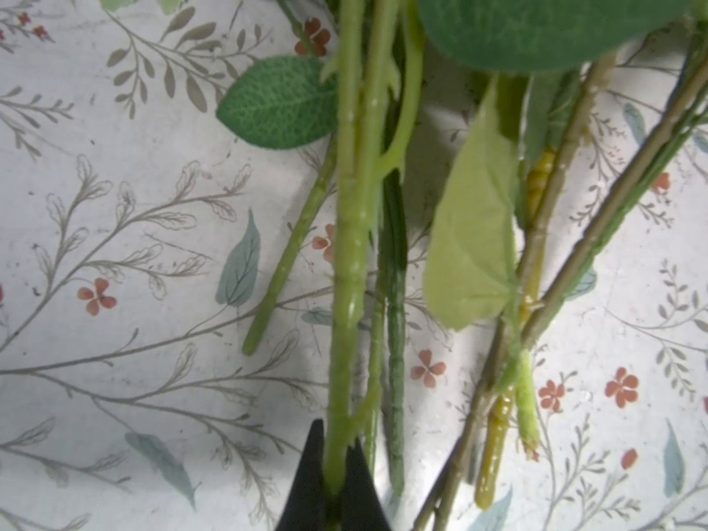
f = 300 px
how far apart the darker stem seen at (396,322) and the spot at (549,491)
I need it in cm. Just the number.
10

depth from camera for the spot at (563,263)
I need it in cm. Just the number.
14

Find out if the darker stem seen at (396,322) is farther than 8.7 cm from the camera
Yes.

